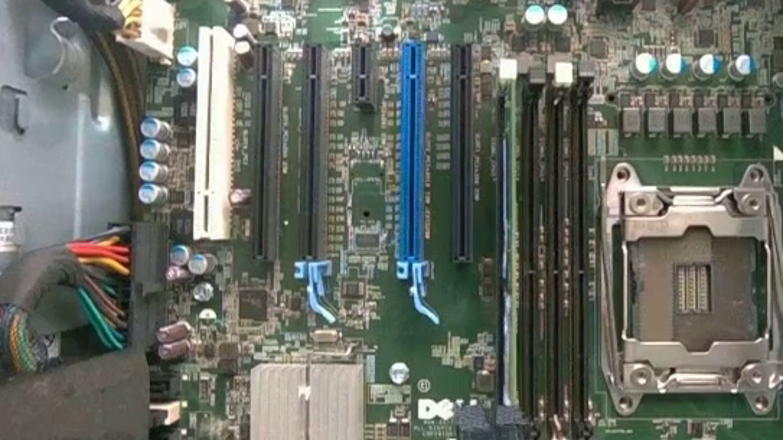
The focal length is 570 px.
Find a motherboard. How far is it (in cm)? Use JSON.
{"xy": [537, 173], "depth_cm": 23.7}
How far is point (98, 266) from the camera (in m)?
0.208
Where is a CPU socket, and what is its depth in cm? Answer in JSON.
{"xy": [694, 315], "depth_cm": 23.3}
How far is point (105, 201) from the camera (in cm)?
22.7
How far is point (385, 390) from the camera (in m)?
0.236
